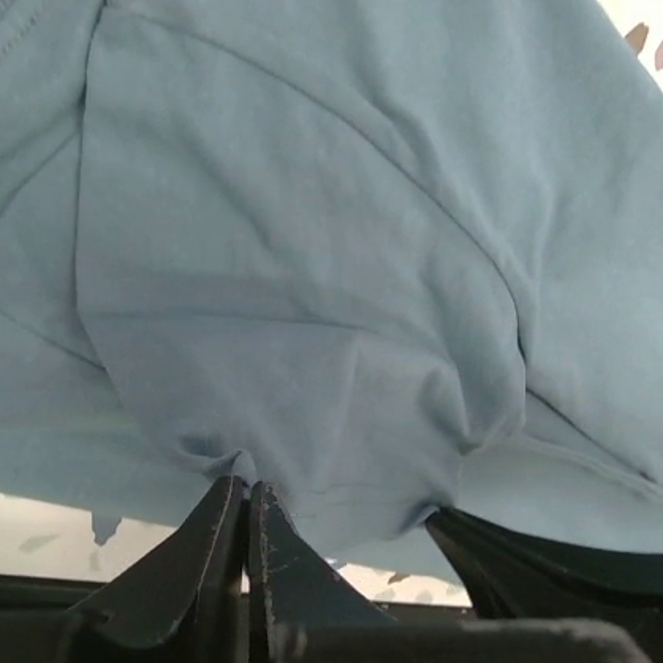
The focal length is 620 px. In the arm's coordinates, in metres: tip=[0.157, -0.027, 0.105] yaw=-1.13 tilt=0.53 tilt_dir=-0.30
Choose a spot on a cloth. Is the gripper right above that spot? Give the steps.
Cloth: pixel (117, 253)
Going straight down, the gripper lands at: (169, 358)
Error right in the image ≈ -0.012 m
Error up in the image ≈ 0.034 m
Image right, in the arm's axes = (cos(yaw), sin(yaw)) = (cos(-1.13), sin(-1.13)) = (0.427, -0.904)
Image up, in the arm's axes = (-sin(yaw), cos(yaw)) = (0.904, 0.427)
Move = error right × image right + error up × image up = -0.012 × (0.427, -0.904) + 0.034 × (0.904, 0.427) = (0.026, 0.025) m
Goal = tip + move = (0.157, -0.027) + (0.026, 0.025) = (0.183, -0.002) m
Distance to move = √(0.026² + 0.025²) = 0.036 m
Lined up (within 0.02 m)? 0.036 ≥ 0.02, so no
